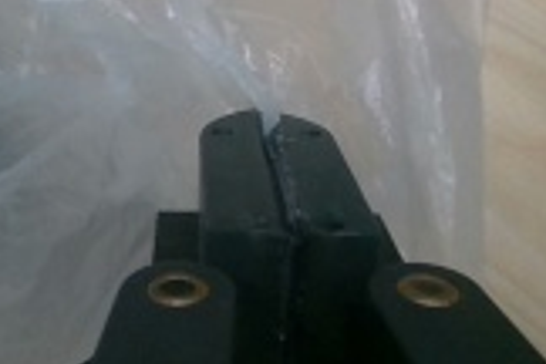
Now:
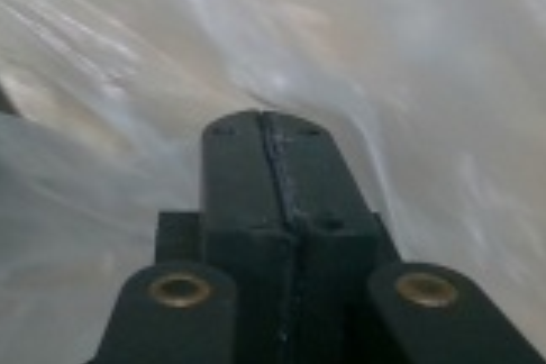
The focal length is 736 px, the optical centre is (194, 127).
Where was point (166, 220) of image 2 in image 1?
on the gripper
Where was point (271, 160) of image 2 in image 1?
on the gripper
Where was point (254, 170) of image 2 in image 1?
on the gripper
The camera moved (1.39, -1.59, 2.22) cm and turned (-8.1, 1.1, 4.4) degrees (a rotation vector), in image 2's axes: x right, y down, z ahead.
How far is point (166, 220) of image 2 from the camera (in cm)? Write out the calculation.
Match in image 1: it moves with the camera, so can't triangulate
Depth ≈ 8.8 cm
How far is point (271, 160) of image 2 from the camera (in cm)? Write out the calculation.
Match in image 1: it moves with the camera, so can't triangulate
Depth ≈ 9.2 cm
